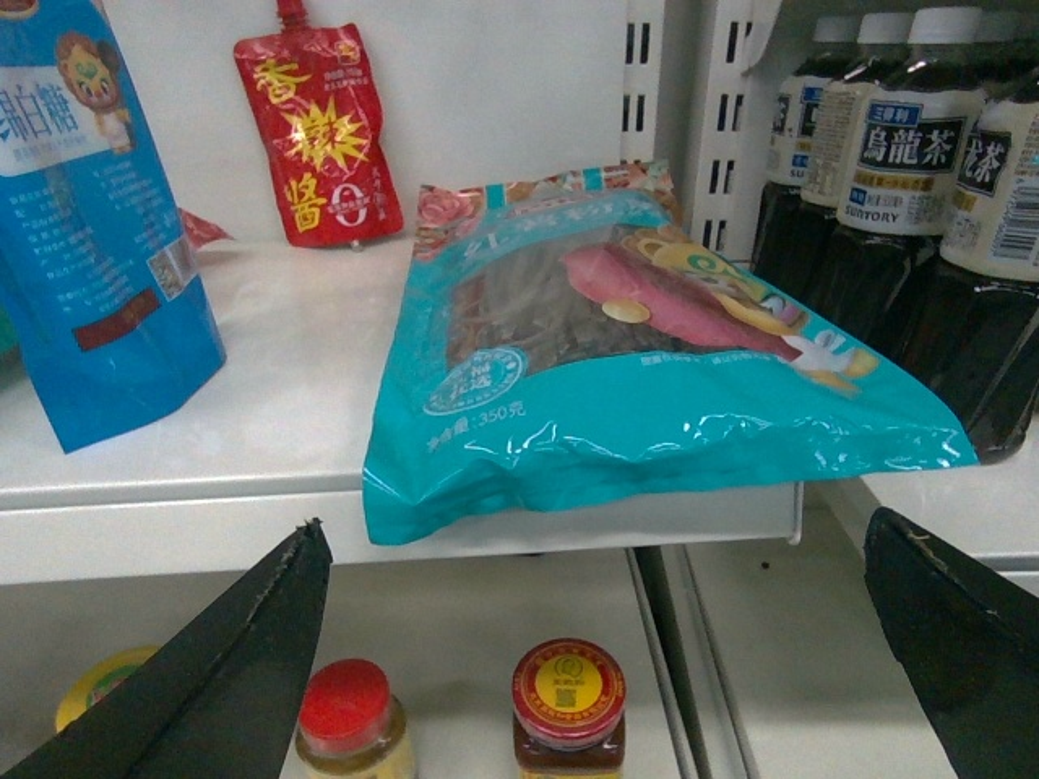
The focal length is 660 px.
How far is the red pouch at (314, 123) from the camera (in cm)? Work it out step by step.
True span ~ 9.1 cm
Endpoints: (262, 139), (381, 104)
Apparent span = sqrt((381 - 262)**2 + (139 - 104)**2) = 124 px
Distance from the camera = focal length * true span / apparent span = 660 * 9.1 / 124 = 48.4 cm
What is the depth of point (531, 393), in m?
0.23
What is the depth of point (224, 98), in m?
0.48
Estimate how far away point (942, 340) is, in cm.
32.3
